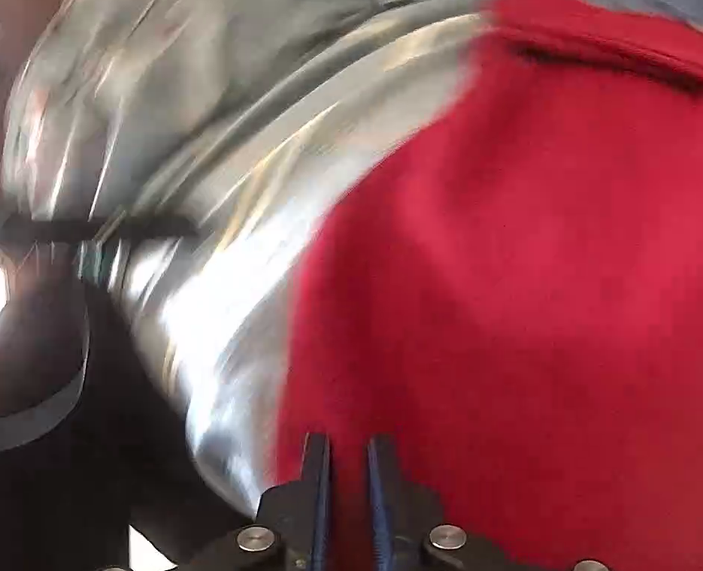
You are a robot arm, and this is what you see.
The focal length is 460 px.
I want the depth gap: how far behind the point at (566, 86) is the point at (90, 145)?
[1] 63 mm [2] 126 mm
2
Please give distance of the point at (646, 249) from the point at (340, 294).
[1] 121 mm [2] 171 mm [3] 242 mm [4] 86 mm
1
Could you check which is nearer to the camera, the point at (647, 345) or the point at (340, 294)?
[1] the point at (647, 345) [2] the point at (340, 294)
1
Given the point at (234, 397) and the point at (219, 152), return the one closer to the camera.
[1] the point at (219, 152) [2] the point at (234, 397)
2
Range to the point at (646, 249)?
[1] 152 mm [2] 82 mm [3] 24 mm [4] 44 mm
1
